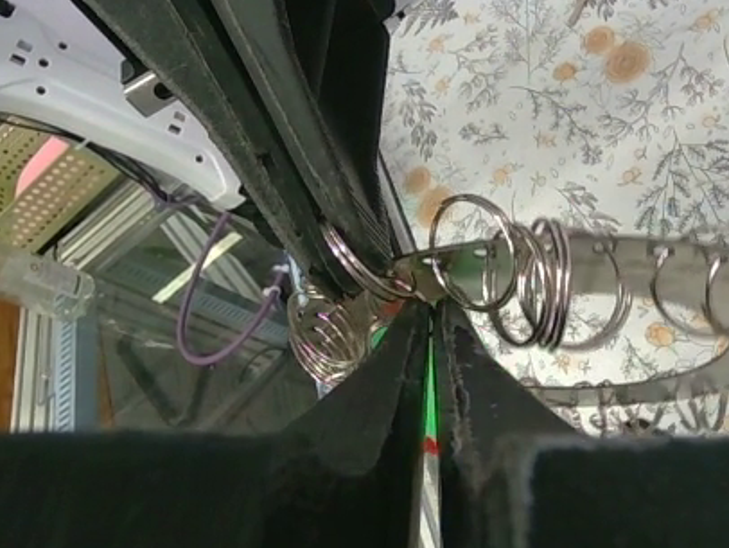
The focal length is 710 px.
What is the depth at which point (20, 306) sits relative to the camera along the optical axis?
94.2cm

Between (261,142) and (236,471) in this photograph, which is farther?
(261,142)

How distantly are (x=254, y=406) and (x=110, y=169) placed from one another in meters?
0.470

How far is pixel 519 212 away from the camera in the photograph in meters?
0.559

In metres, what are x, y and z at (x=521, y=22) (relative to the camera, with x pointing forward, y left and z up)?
(0.636, -0.148, 0.237)

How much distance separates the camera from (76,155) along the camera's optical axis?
95.8 cm

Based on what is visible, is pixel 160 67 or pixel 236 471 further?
pixel 160 67

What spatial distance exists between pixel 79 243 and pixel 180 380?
0.335 meters

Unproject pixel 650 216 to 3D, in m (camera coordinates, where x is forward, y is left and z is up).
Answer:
(0.487, -0.206, 0.041)

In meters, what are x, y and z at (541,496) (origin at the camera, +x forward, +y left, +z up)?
(0.036, -0.009, -0.011)

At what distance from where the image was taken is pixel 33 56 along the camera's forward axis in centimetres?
46.5

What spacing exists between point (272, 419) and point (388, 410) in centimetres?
59.8

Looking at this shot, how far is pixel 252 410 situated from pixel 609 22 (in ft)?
1.581

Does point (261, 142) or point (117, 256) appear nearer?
point (261, 142)

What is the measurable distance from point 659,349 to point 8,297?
29.66 inches

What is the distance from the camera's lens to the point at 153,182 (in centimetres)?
90.5

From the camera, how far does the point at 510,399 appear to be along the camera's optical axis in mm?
89

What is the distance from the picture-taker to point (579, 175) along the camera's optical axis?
0.537 m

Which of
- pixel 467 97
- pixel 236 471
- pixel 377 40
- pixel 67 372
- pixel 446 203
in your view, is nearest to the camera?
pixel 236 471

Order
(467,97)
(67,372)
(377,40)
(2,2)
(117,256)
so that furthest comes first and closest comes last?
(117,256)
(67,372)
(467,97)
(2,2)
(377,40)

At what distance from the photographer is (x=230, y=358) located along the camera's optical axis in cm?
74.0

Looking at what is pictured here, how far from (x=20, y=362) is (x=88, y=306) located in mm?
143

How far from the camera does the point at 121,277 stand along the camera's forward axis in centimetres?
94.6
